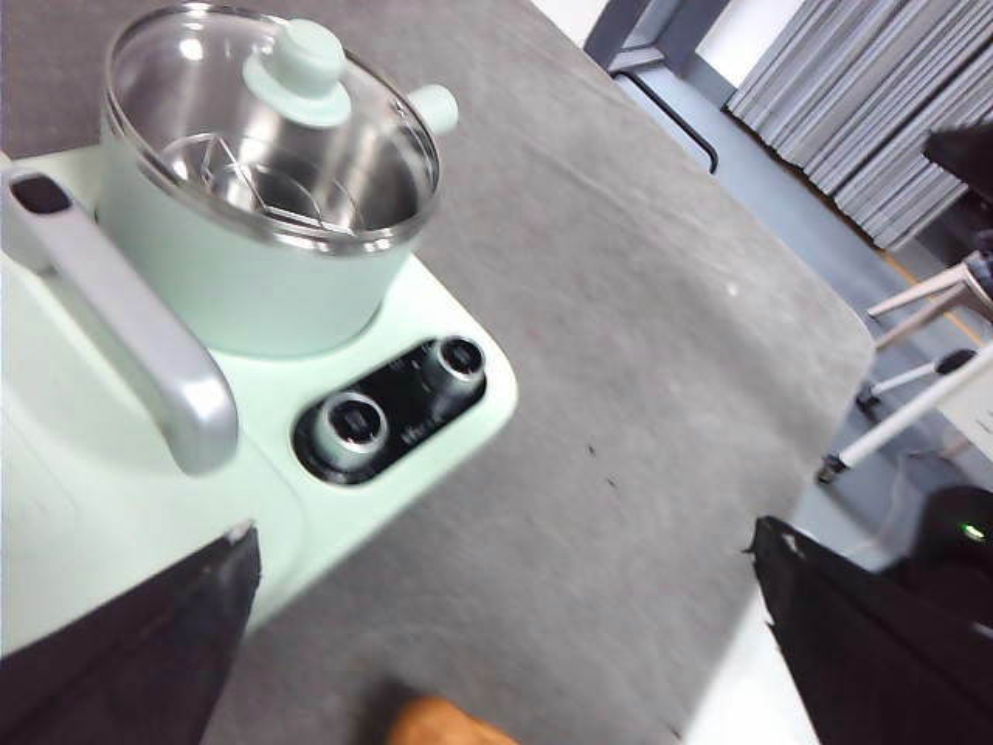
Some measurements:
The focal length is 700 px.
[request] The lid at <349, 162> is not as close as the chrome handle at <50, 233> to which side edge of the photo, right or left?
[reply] left
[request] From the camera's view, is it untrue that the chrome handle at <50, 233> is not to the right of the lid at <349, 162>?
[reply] no
